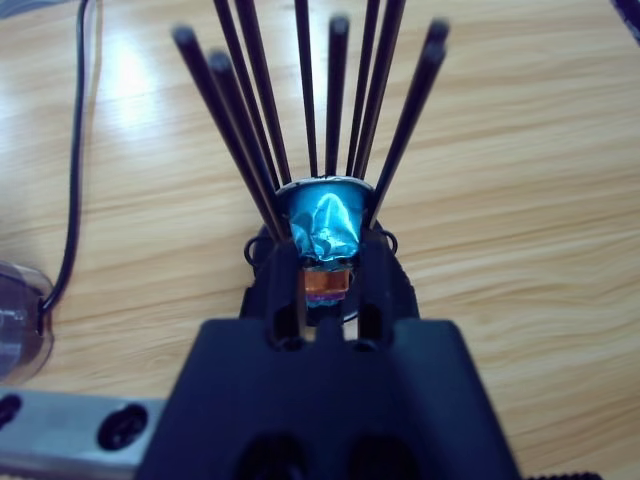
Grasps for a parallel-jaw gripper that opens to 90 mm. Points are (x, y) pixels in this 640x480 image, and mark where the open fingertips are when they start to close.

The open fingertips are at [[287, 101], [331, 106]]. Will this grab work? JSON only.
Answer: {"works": true}

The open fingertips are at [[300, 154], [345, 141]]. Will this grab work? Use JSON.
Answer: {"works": false, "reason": "blocked"}

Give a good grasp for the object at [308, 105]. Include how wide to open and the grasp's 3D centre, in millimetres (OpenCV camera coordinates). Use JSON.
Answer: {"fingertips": [[289, 121], [330, 115]], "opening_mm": 20, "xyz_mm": [-9, -66, 144]}

